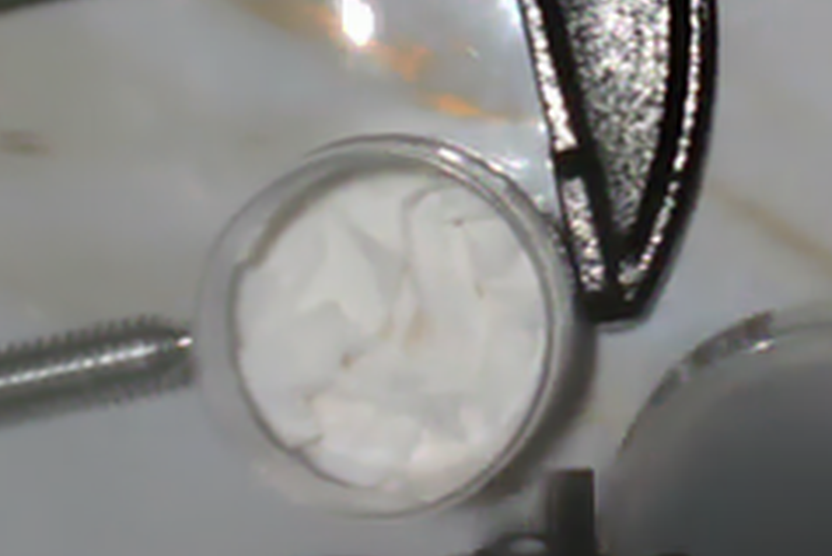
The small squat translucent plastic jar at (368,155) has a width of seven centimetres.
